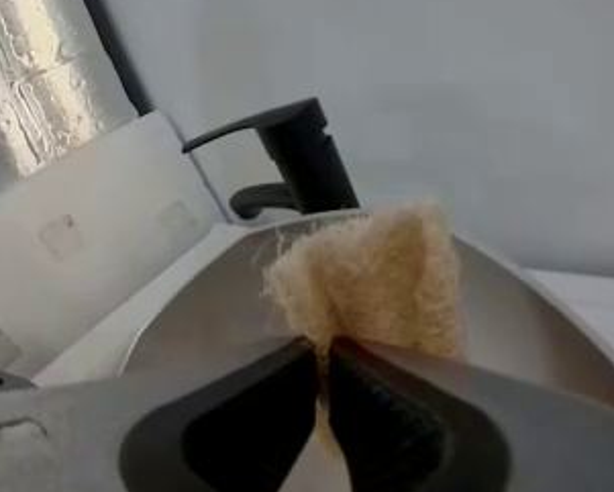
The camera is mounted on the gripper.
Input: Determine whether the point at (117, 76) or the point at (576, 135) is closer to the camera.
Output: the point at (576, 135)
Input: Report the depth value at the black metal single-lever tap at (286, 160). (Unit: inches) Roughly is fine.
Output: approximately 7 inches
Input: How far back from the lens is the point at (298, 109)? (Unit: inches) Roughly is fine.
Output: approximately 6 inches
